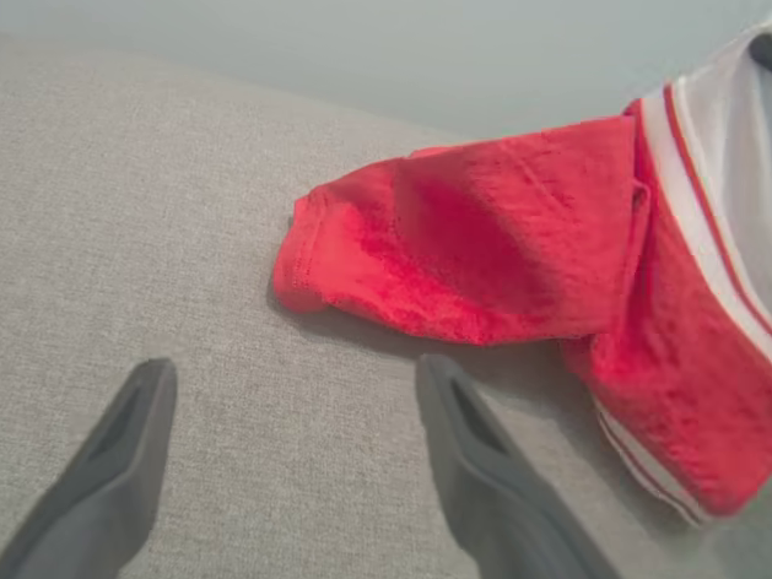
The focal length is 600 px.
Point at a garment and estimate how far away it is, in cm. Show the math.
Pixel: (630, 234)
Edges: (550, 130), (700, 520)
Size in the image = √((700 - 550)² + (520 - 130)²) = 418 px
Actual size ≈ 16.5 cm
Depth = focal length · actual size / size in the image = 600 · 16.5 / 418 = 23.7 cm
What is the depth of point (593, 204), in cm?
23.8
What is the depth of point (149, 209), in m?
0.300
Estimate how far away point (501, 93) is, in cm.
80.7
